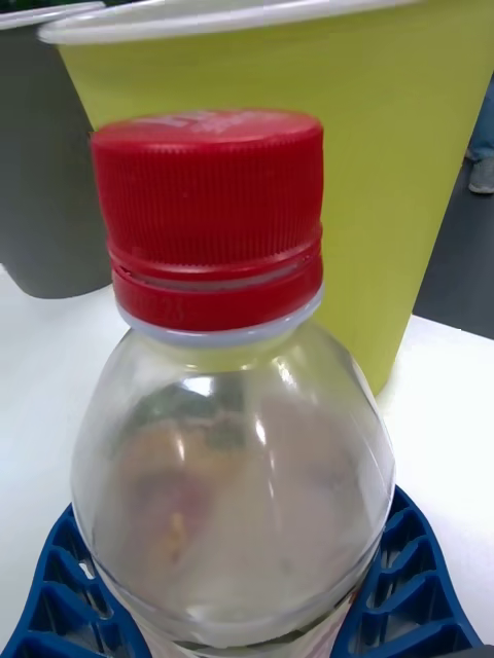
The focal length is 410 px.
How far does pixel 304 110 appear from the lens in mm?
128

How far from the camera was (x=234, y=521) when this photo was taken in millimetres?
76

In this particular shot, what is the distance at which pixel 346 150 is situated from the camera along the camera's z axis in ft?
0.457

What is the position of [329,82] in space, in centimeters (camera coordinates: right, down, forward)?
(2.6, -7.6, 12.1)

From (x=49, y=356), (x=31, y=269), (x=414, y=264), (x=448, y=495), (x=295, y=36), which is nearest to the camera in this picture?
(x=295, y=36)

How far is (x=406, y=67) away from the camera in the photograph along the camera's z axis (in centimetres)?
12.3

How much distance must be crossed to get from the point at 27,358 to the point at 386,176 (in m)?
0.341

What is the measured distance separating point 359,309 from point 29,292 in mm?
376

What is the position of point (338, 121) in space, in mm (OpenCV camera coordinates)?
(31, -69, 131)

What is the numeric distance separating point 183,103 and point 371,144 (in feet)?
0.216

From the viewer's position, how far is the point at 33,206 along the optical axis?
35.1cm

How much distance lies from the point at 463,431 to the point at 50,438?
0.288 m

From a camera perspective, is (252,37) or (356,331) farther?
(356,331)

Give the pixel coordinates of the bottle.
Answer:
(226, 463)

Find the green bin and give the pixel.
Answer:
(412, 154)

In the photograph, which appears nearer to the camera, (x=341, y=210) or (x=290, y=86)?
(x=290, y=86)

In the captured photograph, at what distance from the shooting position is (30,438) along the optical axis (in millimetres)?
300

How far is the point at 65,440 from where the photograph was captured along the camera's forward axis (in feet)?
0.968

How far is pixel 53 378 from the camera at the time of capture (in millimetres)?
344
